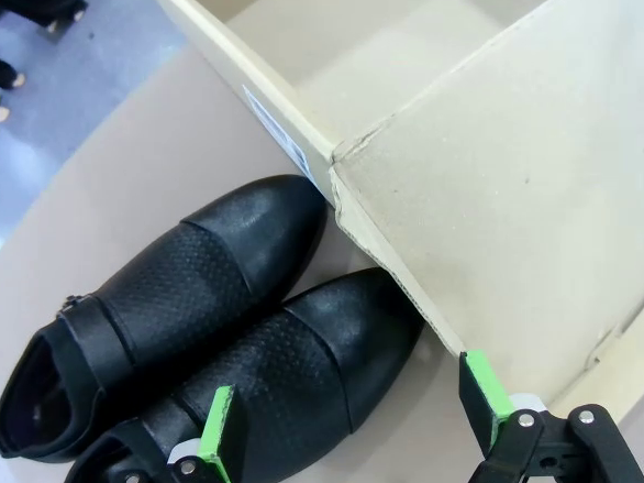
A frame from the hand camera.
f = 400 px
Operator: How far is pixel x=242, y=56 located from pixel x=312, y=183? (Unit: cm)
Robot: 9.6 centimetres
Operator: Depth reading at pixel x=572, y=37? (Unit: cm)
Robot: 14.6 centimetres
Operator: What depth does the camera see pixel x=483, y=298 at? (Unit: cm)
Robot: 17.3 centimetres
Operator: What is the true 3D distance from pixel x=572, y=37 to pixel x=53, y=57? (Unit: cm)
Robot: 211.3 centimetres
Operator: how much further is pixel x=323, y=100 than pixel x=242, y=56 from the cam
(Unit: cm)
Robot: 11.9 centimetres
